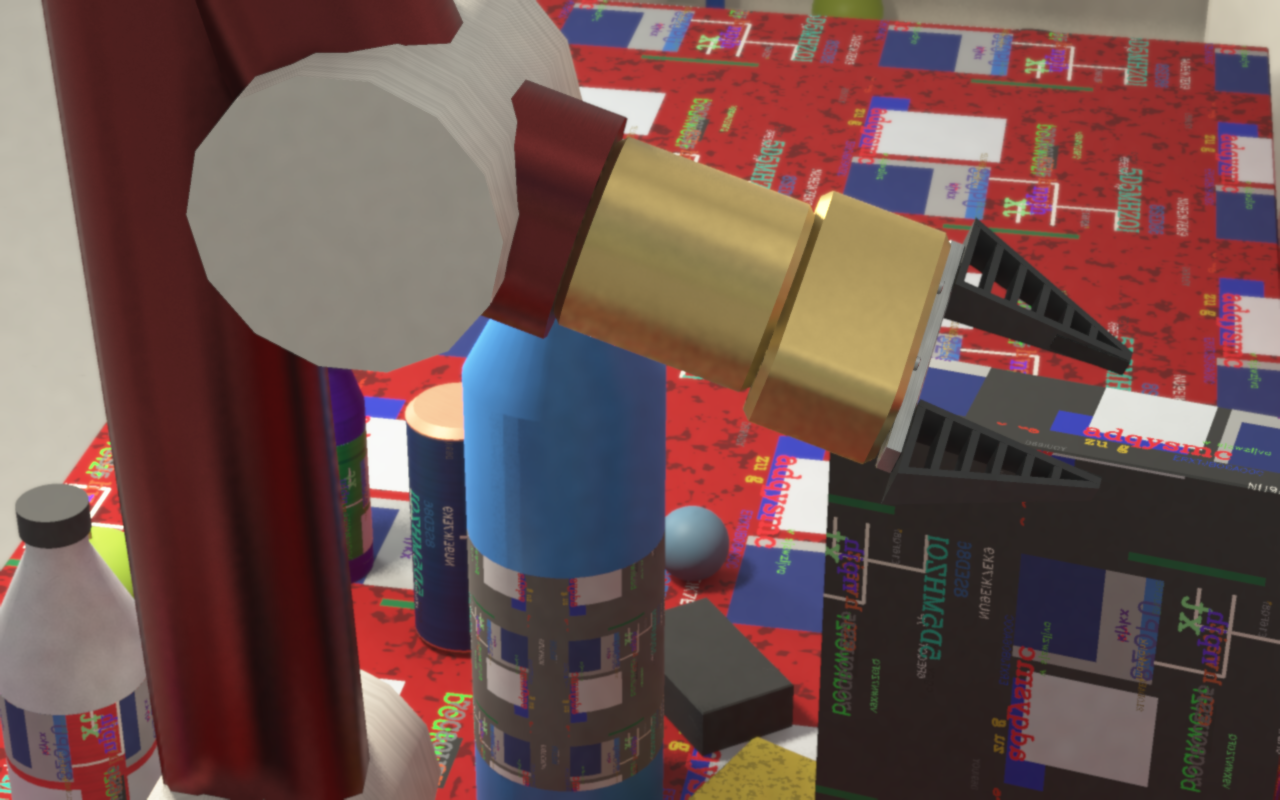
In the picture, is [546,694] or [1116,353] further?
[546,694]

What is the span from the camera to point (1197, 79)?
2.021 meters

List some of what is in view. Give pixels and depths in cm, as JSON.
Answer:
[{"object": "ball", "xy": [695, 543], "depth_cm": 140.3}, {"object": "box", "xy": [719, 681], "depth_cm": 130.4}]

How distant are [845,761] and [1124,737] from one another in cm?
11.8

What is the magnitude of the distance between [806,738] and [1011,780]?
0.252m

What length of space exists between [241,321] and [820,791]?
13.20 inches

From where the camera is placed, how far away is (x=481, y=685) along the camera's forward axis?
1.206m

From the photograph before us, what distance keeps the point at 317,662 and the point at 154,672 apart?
0.063m

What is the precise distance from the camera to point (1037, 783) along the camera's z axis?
41.79 inches

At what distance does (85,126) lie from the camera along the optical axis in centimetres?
89.3

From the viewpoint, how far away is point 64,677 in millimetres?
1106

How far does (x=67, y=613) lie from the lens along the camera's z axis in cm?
110.3

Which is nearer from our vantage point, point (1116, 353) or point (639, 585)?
point (1116, 353)

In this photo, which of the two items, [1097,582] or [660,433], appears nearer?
[1097,582]

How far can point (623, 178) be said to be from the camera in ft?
2.891

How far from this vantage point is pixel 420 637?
1382 mm

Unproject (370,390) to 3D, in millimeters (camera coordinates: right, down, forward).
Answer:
(-162, -6, 1605)

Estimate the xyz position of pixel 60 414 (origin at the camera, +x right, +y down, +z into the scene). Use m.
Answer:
(-0.657, 0.016, 3.037)
